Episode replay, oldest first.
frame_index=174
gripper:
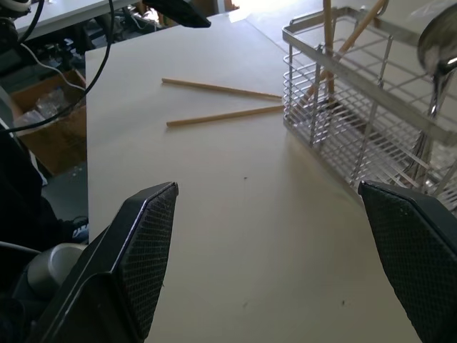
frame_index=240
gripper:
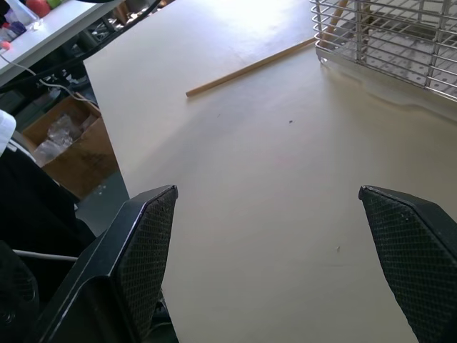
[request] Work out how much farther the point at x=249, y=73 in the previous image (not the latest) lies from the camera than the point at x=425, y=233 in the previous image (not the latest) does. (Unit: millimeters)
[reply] 427
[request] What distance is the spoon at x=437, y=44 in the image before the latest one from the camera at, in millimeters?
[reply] 210
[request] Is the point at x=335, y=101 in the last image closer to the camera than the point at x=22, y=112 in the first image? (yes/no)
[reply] Yes.
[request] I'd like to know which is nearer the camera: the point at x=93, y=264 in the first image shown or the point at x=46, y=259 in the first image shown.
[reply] point at x=93, y=264 in the first image shown
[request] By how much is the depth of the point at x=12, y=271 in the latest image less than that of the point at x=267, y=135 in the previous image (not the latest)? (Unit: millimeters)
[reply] 162
